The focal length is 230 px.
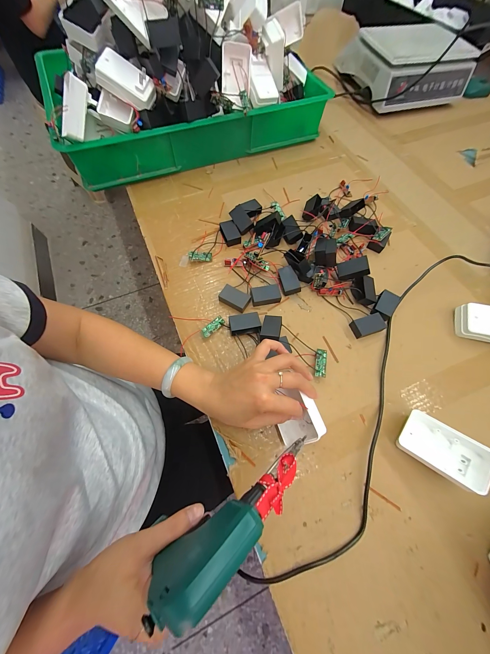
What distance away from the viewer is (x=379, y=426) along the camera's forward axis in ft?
1.07

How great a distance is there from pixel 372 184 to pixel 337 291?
0.32 meters

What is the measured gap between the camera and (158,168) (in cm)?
50.0

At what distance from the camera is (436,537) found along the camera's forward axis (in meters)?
0.28

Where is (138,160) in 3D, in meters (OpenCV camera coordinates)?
(-0.222, -0.348, 0.478)

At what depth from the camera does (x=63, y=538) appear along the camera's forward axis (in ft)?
0.76

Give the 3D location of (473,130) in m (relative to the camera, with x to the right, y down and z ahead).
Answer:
(0.663, -0.570, 0.671)

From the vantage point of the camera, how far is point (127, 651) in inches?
28.51

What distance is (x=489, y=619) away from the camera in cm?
25.1

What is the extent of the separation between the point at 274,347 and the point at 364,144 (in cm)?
65.2

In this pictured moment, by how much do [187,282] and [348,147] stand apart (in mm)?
564

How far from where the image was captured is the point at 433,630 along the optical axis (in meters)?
0.24

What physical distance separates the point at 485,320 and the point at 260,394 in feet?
1.29

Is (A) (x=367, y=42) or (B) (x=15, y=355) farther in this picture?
(A) (x=367, y=42)

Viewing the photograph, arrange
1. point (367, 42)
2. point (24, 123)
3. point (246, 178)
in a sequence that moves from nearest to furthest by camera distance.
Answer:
point (246, 178)
point (367, 42)
point (24, 123)

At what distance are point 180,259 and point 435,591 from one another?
0.57 m

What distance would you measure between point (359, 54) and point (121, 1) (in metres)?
0.69

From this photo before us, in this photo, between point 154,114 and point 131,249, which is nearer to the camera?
point 154,114

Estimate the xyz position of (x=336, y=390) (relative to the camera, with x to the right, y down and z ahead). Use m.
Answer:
(0.138, 0.096, 0.348)

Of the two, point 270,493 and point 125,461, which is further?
point 125,461

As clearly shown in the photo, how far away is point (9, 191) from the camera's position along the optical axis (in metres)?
1.50

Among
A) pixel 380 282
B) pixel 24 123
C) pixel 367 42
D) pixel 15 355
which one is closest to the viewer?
pixel 15 355

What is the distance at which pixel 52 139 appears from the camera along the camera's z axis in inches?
15.79
